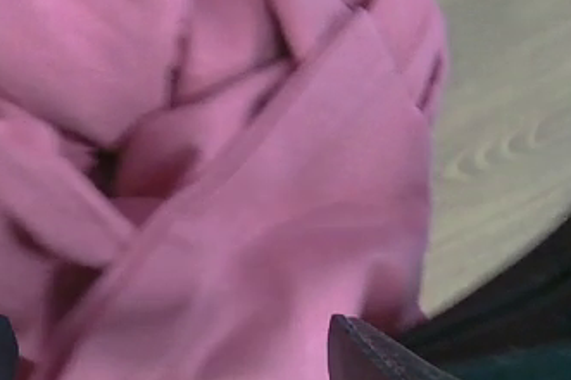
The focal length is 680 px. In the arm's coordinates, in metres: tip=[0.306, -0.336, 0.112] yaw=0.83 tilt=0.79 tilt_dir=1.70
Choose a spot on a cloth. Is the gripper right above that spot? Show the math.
Cloth: pixel (97, 90)
Going straight down, the gripper lands at: (127, 301)
Gap right in the picture ≈ 0.001 m
Gap up in the picture ≈ 0.049 m
Picture right, in the arm's axes = (cos(yaw), sin(yaw)) = (cos(0.83), sin(0.83)) = (0.675, 0.738)
Picture up, in the arm's axes = (-sin(yaw), cos(yaw)) = (-0.738, 0.675)
Move = gap right × picture right + gap up × picture up = 0.001 × (0.675, 0.738) + 0.049 × (-0.738, 0.675) = (-0.035, 0.034) m
New position = tip + move = (0.306, -0.336) + (-0.035, 0.034) = (0.271, -0.302) m
Length of the move = √((-0.035)² + 0.034²) = 0.049 m
Lined up (within 0.02 m)? 0.049 ≥ 0.02, so no
